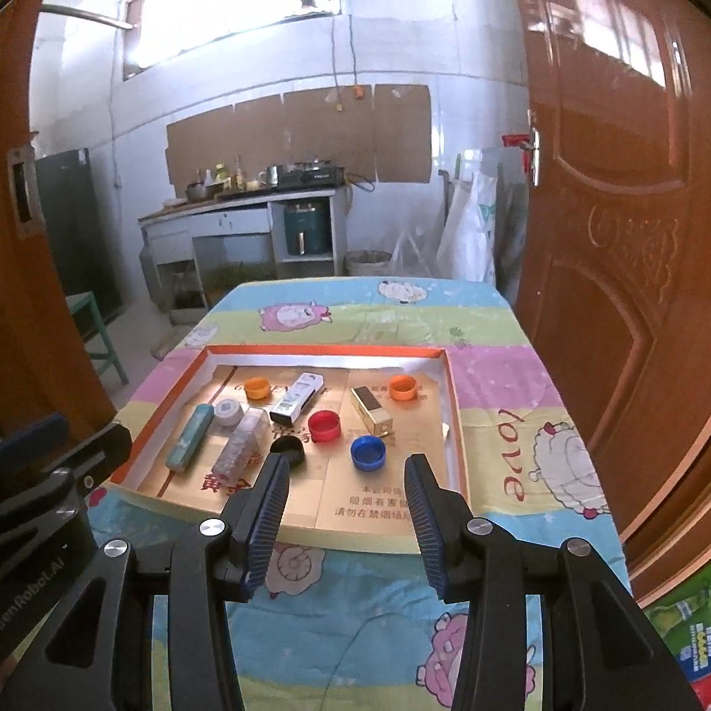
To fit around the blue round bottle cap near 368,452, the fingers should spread 3.1 cm.
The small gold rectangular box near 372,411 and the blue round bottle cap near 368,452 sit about 4.2 cm from each other.
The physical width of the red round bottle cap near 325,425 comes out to 3.1 cm.
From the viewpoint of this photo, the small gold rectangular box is 31.0 cm away.
